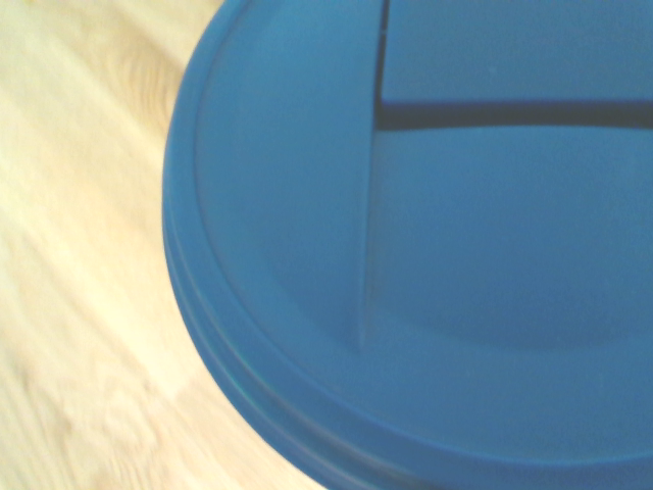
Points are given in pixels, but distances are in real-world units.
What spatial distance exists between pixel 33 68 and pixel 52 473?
27.7 cm

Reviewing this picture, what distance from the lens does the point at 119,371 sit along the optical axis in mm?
394

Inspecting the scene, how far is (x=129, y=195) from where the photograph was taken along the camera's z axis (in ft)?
1.39

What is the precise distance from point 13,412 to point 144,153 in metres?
0.19

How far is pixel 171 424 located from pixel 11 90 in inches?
10.30

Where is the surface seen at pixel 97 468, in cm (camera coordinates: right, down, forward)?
(-14.0, 13.9, 37.9)

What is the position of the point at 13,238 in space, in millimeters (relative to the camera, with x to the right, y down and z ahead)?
(-209, -1, 417)

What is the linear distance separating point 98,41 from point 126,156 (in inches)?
3.69

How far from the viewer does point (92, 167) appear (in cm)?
43.0

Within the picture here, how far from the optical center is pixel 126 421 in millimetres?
386

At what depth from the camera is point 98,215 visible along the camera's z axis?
42.1 cm

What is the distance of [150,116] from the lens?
1.442ft

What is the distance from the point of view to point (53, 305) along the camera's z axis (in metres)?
0.41

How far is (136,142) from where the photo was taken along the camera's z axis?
0.43 metres

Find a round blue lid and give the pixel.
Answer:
(296,264)
